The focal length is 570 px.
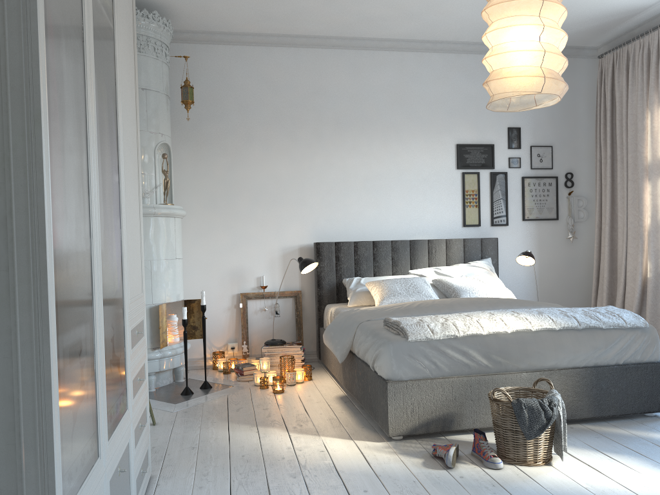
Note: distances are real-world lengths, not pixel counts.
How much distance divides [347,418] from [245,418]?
61cm

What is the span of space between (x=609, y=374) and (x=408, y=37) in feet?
10.8

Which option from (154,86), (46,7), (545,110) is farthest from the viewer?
(545,110)

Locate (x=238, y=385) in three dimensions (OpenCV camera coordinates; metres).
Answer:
(-0.68, 0.94, 4.23)

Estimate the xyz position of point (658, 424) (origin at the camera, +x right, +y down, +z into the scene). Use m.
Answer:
(1.78, 0.90, 3.10)

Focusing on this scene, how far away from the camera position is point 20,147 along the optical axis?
1.14m

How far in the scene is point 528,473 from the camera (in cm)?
249

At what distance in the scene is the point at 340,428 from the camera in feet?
10.4

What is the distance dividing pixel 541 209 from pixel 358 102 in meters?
2.01

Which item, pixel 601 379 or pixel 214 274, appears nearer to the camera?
pixel 601 379

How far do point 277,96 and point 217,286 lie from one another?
1722 millimetres

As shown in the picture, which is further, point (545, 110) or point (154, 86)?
point (545, 110)

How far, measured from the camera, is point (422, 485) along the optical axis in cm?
240

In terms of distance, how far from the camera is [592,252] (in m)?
5.54

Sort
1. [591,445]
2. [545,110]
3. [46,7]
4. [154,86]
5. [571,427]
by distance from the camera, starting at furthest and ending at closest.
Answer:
[545,110] > [154,86] > [571,427] > [591,445] > [46,7]

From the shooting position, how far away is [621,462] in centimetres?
259

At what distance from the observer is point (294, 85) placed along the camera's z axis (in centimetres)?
498

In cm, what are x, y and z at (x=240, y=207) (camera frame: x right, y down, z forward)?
(-77, -44, 491)

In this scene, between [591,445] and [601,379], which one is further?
[601,379]

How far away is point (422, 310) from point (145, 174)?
85.9 inches

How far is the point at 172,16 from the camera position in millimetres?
4415

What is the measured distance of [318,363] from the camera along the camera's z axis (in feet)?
16.2

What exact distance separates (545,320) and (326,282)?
2.15 meters
